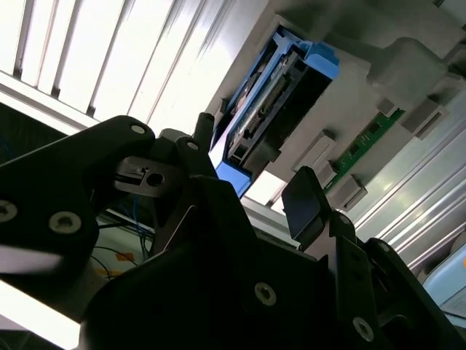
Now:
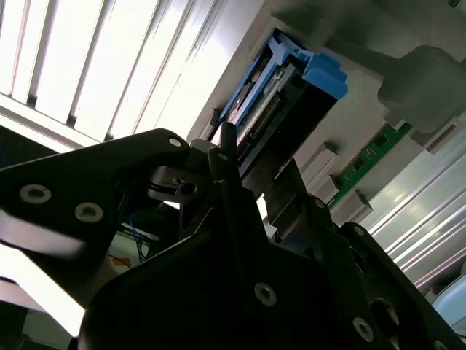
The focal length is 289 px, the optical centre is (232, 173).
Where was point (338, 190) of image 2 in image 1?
[335, 174]
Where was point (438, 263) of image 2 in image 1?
[430, 245]
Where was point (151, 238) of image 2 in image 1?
[154, 232]
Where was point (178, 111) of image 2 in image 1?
[189, 101]
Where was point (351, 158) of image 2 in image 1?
[347, 144]
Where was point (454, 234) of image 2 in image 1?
[444, 217]
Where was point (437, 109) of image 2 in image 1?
[414, 90]
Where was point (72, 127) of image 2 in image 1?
[91, 116]
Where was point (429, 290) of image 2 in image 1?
[421, 271]
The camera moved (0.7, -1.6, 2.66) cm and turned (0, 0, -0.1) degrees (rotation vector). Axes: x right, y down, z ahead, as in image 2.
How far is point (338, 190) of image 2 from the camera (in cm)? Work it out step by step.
Match in image 1: (335, 174)
Lens distortion: small
With the camera's turn undone = (335, 174) rotated by (0, 0, 0.1) degrees = (335, 174)
Parallax in y = 174 − 190 = -16 px
Pixels from centre = 174 − 173 = 1 px
Depth = (focal length × move down − pixels from centre × move ahead) ÷ parallax = (289 × (-1.6) − 1 × 2.66) ÷ (-16) = (-462.4 − 2.66) ÷ (-16) = -465.06 ÷ (-16) = 29.1 cm
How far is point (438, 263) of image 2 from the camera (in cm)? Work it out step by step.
Match in image 1: (430, 245)
Lens distortion: small
With the camera's turn undone = (430, 245) rotated by (0, 0, 0.1) degrees = (430, 245)
Parallax in y = 245 − 263 = -18 px
Pixels from centre = 245 − 173 = 72 px
Depth = (focal length × move down − pixels from centre × move ahead) ÷ parallax = (289 × (-1.6) − 72 × 2.66) ÷ (-18) = (-462.4 − 191.52) ÷ (-18) = -653.92 ÷ (-18) = 36.3 cm
